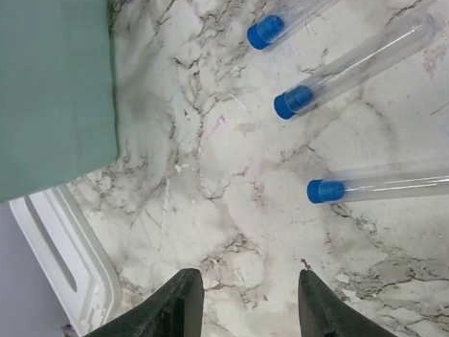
Q1. Which way would a fan aimed from the tube at [406, 36] at the blue cap at [325, 190] push the air, left or right as seen by the camera?
A1. left

Q2. To remove the blue cap at [325, 190] from the shot by discarding one half, right or left, which half goes?
A2. right

Q3. Which is nearer to bumping into the top border of the picture: the tube at [406, 36] or the blue cap at [325, 190]?
A3. the tube

